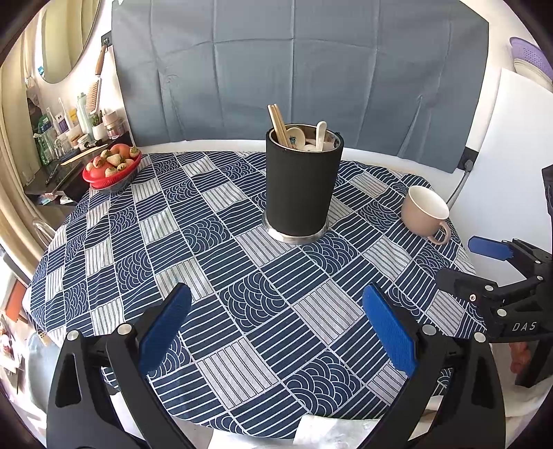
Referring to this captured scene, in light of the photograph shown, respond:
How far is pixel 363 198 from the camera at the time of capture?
43.4 cm

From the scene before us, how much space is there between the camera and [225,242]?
0.346 m

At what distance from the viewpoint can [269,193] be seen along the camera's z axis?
316 mm

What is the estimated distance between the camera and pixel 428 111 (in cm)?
42.9

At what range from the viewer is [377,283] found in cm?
29.4

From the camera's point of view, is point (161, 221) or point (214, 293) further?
point (161, 221)

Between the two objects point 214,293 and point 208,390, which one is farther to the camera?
point 214,293

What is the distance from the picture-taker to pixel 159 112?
0.547 meters

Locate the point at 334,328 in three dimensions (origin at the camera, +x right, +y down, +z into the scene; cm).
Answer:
(7.8, 13.7, 24.8)

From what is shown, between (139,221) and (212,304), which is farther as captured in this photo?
(139,221)

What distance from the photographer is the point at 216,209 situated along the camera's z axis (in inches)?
15.81

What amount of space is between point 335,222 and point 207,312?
264 mm

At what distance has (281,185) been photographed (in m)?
0.282

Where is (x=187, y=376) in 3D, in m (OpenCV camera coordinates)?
(-0.107, 0.187, 0.196)

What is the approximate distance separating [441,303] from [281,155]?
1.134 feet

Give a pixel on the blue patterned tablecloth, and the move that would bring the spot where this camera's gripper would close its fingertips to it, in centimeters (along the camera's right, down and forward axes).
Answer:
[214, 263], offset (-9.3, 2.4, 18.5)

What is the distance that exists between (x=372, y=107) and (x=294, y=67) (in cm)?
23.2

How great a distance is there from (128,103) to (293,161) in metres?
0.694
